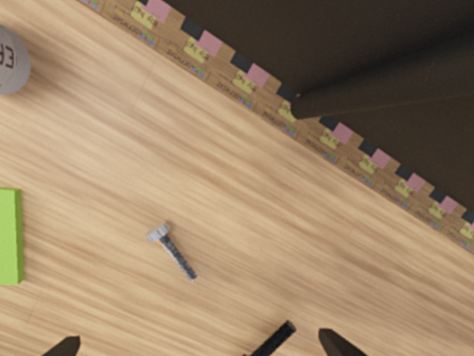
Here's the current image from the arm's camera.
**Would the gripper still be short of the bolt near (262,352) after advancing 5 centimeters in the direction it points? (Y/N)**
Y.

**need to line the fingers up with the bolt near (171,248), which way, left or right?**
left

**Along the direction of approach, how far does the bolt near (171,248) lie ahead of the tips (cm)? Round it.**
10

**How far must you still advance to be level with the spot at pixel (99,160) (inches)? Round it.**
4

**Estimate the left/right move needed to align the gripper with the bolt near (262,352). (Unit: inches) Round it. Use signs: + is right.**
2

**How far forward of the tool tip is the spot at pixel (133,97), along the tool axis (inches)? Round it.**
4

